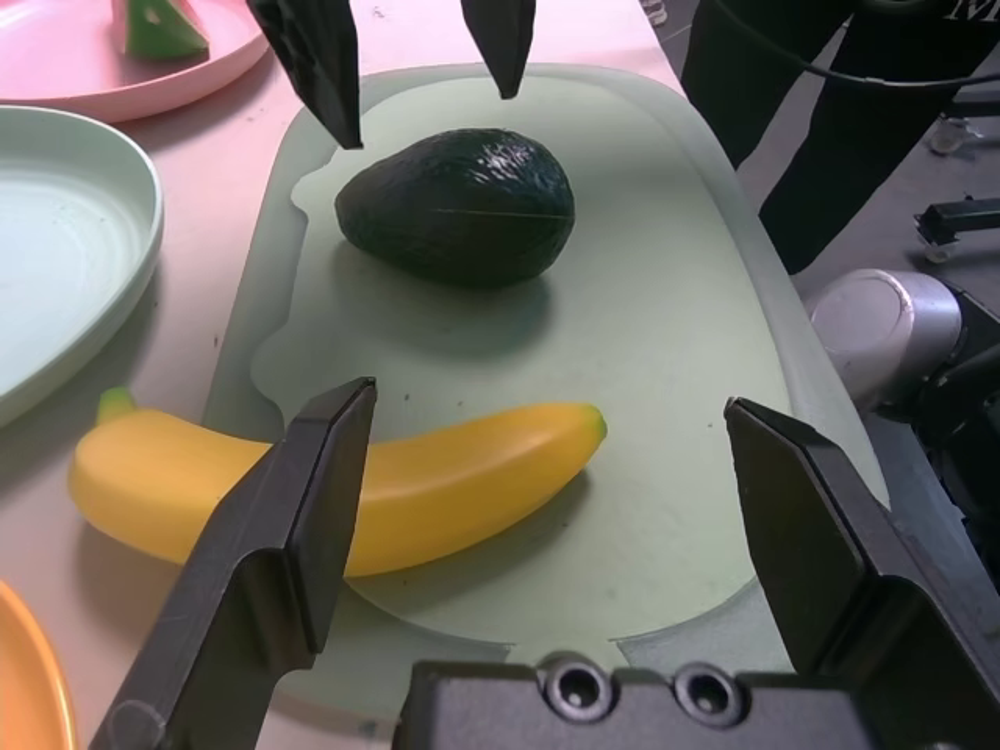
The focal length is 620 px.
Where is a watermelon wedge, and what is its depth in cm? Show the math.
Pixel: (153, 30)
Opposite edges: (113, 29), (202, 29)
Apparent size = 202 - 113 = 89 px
Actual size ≈ 4.8 cm
Distance = focal length * actual size / apparent size = 620 * 4.8 / 89 = 33.4 cm
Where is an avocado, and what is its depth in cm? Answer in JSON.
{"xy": [471, 207], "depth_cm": 19.9}
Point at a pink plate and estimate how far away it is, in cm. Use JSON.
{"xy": [60, 61], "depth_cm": 33.9}
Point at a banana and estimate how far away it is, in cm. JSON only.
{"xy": [150, 472], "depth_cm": 15.2}
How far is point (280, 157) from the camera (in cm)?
29.3
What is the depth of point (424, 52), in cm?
36.5
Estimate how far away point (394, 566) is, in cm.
15.6
